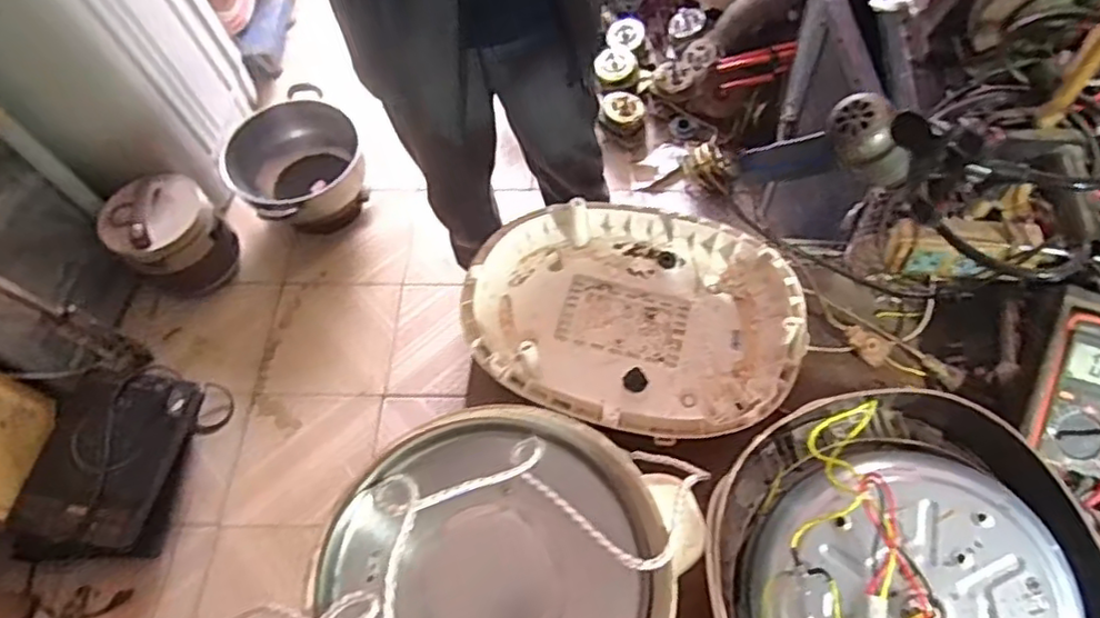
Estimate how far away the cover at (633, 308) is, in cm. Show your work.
Edge pixels: (465, 274), (804, 359)
Physical size ≈ 36.7 cm
Size in pixels = √((804 - 465)² + (359 - 274)²) = 349 px
Focal length ≈ 690 px
Distance from the camera = focal length · physical size / size in pixels = 690 · 36.7 / 349 = 72.6 cm
